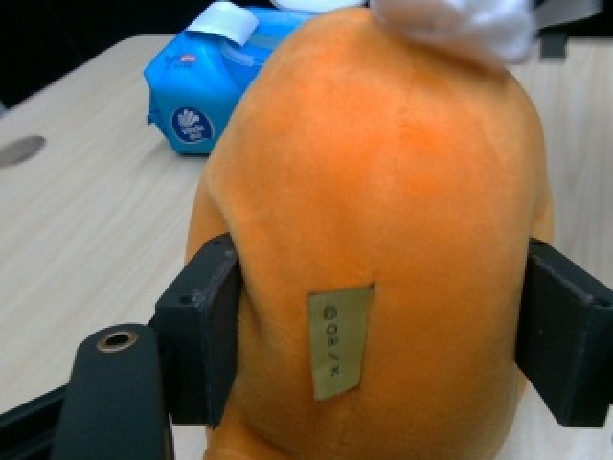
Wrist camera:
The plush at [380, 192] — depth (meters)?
about 0.07 meters

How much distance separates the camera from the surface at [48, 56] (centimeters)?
about 153 centimeters

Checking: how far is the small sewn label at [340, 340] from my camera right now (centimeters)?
about 7 centimeters

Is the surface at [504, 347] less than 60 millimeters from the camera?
no

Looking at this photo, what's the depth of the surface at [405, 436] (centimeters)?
about 8 centimeters

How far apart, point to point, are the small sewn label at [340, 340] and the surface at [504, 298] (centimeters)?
about 3 centimeters

